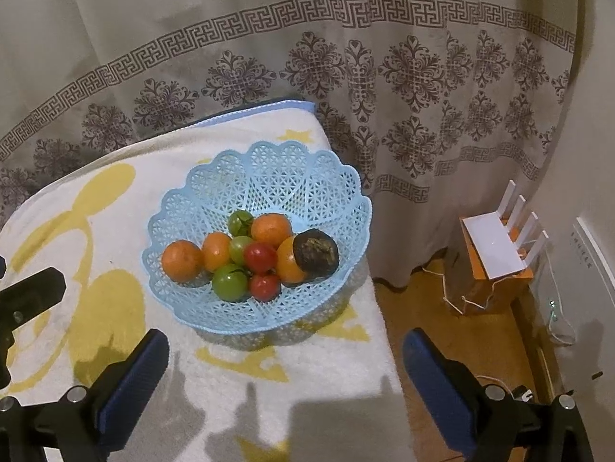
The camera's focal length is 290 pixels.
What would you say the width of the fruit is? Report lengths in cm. 2.8 cm
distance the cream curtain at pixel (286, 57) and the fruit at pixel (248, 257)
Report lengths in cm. 40.8 cm
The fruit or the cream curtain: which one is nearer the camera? The fruit
